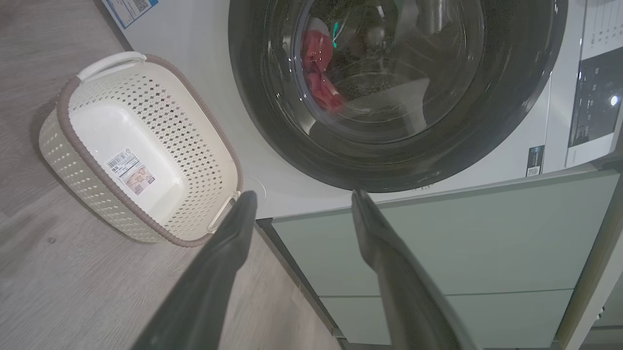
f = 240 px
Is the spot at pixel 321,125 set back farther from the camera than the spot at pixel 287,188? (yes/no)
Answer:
no
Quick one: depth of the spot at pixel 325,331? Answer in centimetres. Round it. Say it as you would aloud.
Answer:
one hundred fifteen centimetres
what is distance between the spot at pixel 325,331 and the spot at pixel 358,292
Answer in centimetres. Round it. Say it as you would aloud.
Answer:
forty-two centimetres
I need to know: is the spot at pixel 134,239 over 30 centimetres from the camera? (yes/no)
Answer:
yes
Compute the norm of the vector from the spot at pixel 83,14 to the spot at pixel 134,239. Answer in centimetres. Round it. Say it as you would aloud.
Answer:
forty-six centimetres
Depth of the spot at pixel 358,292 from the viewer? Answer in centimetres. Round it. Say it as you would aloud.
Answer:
eighty-eight centimetres
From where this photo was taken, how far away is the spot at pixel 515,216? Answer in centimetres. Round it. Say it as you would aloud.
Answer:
fifty-four centimetres
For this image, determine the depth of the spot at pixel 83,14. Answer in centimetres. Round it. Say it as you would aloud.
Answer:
forty-four centimetres
